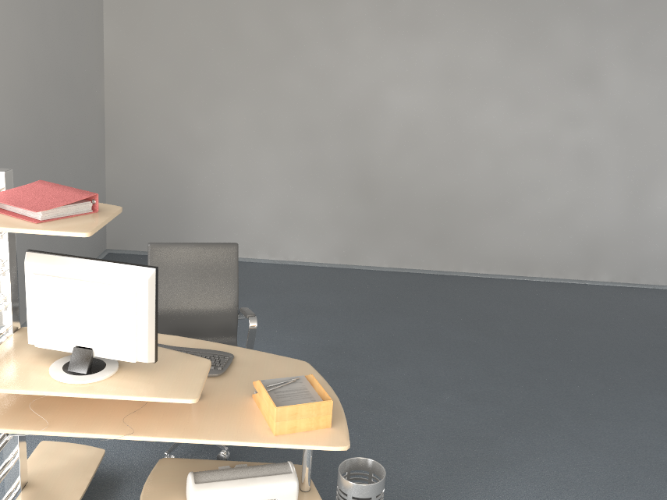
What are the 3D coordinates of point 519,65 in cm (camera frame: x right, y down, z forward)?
(178, -177, 659)

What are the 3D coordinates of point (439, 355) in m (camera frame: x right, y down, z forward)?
(0.79, 0.79, 5.16)

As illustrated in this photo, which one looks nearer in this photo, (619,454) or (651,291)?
(619,454)

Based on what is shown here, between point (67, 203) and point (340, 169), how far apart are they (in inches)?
180

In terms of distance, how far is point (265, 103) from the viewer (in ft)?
21.9

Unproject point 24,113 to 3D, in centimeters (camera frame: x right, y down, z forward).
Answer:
(-216, -96, 487)

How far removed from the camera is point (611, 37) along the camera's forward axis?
6.53 metres

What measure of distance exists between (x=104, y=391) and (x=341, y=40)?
482 centimetres

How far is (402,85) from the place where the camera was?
6629mm

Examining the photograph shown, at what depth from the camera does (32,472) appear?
3224 millimetres

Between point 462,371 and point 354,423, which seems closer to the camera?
point 354,423

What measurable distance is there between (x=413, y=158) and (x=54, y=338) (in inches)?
187

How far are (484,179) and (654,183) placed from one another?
1721 millimetres

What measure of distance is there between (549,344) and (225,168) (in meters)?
3.45

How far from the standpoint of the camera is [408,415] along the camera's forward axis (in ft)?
14.0

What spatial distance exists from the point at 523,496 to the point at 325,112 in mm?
4216

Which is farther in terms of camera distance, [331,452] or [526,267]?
[526,267]

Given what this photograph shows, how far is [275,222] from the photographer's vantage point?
699 centimetres

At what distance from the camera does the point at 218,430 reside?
8.43 feet

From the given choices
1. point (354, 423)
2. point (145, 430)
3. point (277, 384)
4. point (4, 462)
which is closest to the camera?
point (145, 430)

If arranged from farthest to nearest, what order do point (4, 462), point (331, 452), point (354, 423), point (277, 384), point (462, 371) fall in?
point (462, 371) → point (354, 423) → point (331, 452) → point (4, 462) → point (277, 384)

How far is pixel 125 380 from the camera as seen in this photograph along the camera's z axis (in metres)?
2.56

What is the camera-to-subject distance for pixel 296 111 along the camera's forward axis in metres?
6.68
